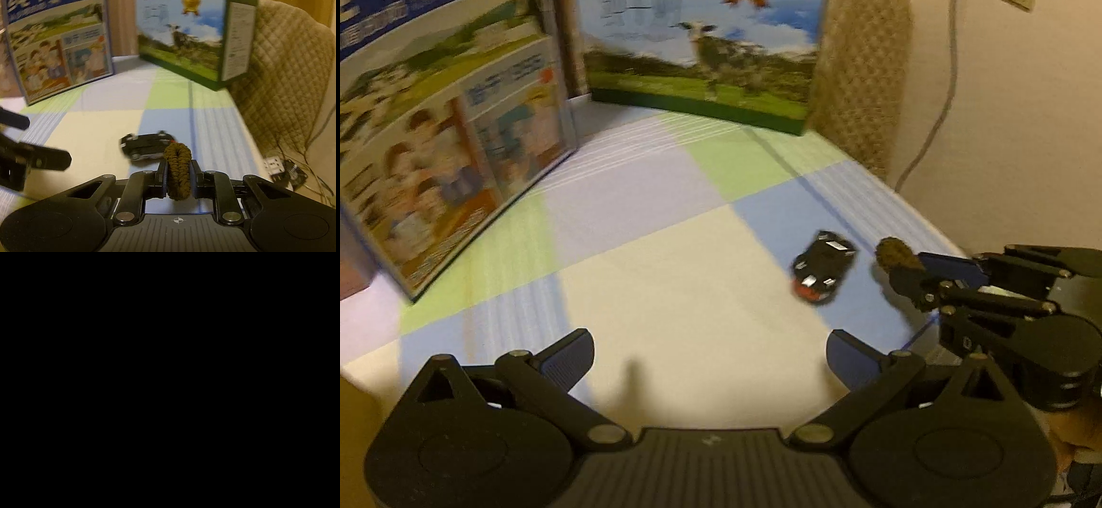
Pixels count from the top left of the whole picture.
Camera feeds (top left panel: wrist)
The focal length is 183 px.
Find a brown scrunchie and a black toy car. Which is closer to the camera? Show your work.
Brown scrunchie: pixel (178, 169), depth ~ 12.9 cm
Black toy car: pixel (147, 147), depth ~ 19.9 cm
Comparison: 12.9 < 19.9
Closer: brown scrunchie
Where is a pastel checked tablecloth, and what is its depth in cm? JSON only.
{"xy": [101, 127], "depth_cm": 25.5}
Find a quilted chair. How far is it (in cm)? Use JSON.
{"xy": [283, 69], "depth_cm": 48.5}
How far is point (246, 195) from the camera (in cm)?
7.8
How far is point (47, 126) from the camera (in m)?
0.25
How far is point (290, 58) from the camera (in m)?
0.47
